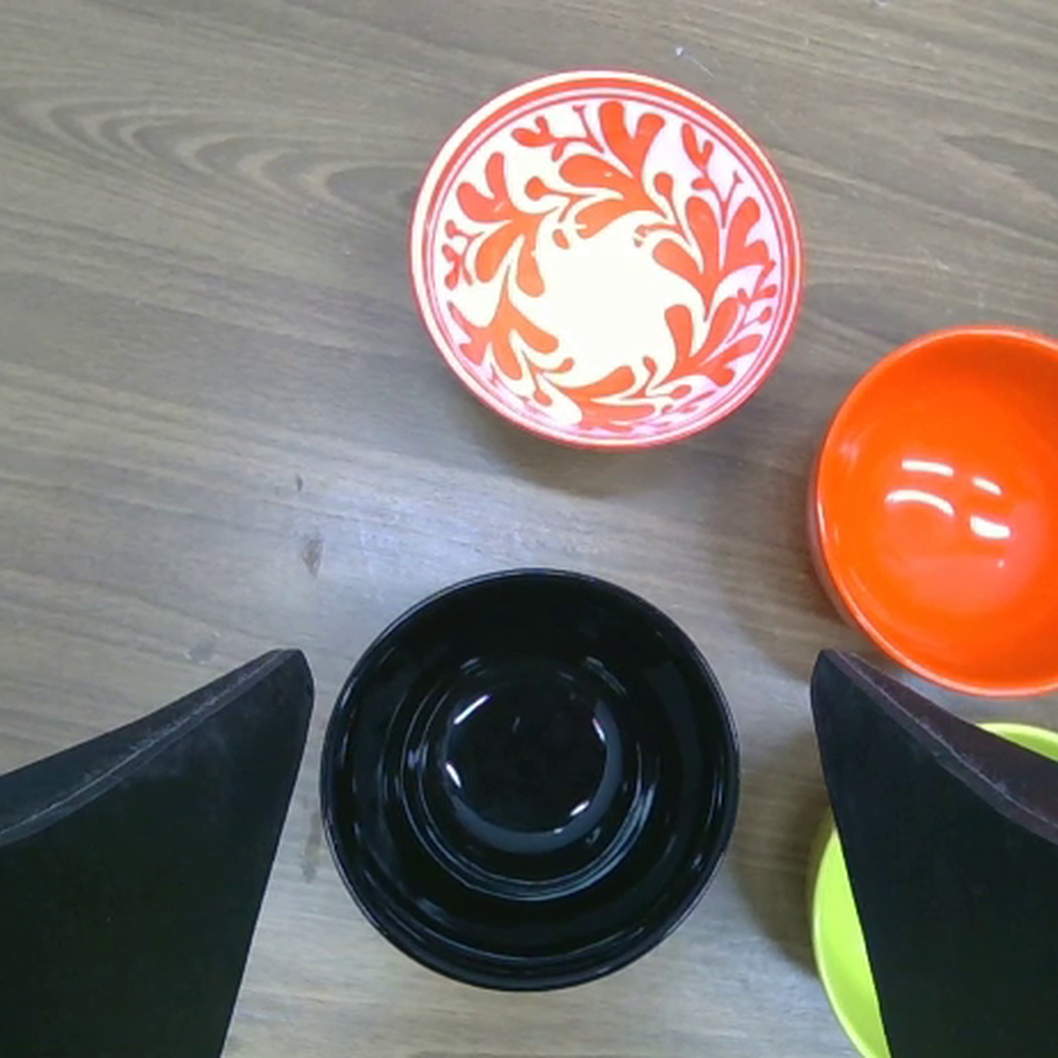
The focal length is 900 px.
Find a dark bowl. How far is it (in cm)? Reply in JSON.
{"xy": [532, 754], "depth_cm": 28.3}
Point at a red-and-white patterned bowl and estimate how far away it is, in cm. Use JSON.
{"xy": [608, 273], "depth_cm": 30.2}
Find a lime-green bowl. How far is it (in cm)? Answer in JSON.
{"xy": [843, 960], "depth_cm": 27.6}
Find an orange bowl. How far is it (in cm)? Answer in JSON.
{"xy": [990, 486], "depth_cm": 29.6}
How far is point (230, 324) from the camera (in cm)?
30.4
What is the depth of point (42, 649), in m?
0.288
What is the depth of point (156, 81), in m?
0.309
